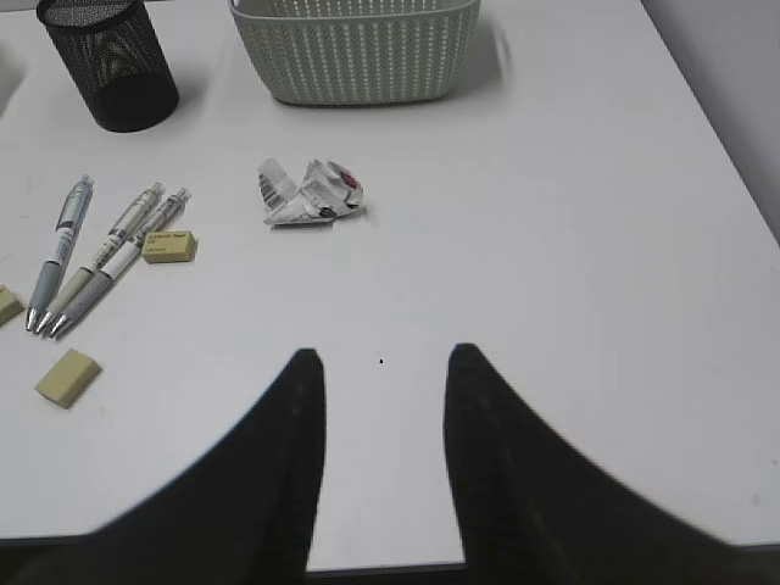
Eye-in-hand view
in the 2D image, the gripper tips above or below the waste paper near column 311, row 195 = Below.
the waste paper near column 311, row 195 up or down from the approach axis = Down.
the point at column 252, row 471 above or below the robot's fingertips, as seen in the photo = Below.
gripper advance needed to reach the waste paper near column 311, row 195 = 32.0 cm.
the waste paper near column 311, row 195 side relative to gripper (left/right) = Left.
